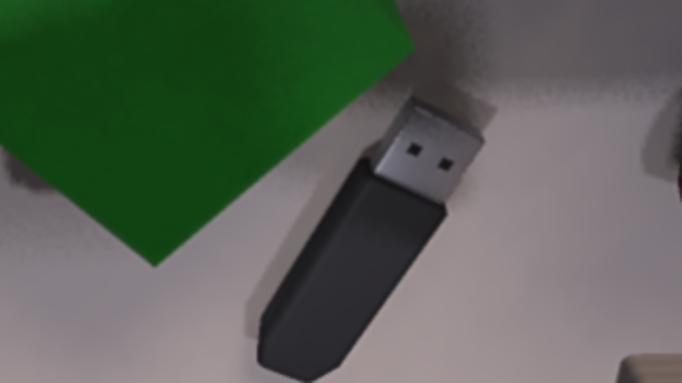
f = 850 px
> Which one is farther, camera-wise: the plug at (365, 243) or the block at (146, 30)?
The plug.
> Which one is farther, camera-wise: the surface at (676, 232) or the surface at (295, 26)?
The surface at (676, 232).
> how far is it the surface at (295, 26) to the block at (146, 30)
1.4 cm.
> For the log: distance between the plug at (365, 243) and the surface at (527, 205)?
2.8 cm.
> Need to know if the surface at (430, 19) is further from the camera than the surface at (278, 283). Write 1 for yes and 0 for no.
0
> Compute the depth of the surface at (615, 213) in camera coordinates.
13.8 cm.
